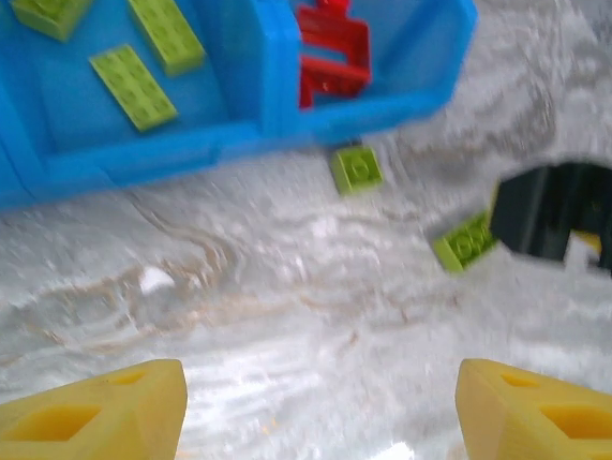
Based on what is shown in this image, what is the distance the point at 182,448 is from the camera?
0.269m

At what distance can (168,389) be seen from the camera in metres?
0.086

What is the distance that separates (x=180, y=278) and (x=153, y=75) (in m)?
0.158

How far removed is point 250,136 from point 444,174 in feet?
0.648

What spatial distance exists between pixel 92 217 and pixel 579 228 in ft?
1.004

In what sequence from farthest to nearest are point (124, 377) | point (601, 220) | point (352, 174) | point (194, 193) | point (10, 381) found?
point (352, 174) → point (194, 193) → point (10, 381) → point (601, 220) → point (124, 377)

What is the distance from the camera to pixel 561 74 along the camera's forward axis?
18.67 inches

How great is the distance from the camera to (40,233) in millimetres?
277

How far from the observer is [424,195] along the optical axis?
374 mm

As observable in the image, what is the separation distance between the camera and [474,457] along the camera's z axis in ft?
0.276

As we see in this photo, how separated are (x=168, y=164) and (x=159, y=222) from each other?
49 millimetres

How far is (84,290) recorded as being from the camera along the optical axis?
275 millimetres

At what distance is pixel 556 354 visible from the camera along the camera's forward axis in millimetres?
371

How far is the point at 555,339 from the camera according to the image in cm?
37.6

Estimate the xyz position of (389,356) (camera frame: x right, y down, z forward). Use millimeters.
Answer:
(65, 98, 325)

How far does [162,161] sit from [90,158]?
0.040m

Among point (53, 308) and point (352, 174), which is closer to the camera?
point (53, 308)

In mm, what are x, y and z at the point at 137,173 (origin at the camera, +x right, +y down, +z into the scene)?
(-106, -36, 267)

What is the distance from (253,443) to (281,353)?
0.061 metres

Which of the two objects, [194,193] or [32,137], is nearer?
[32,137]

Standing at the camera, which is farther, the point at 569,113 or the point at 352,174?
the point at 569,113

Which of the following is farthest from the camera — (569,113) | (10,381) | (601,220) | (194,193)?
(569,113)

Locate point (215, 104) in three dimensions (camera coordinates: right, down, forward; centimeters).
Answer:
(-7.1, -9.9, 33.3)
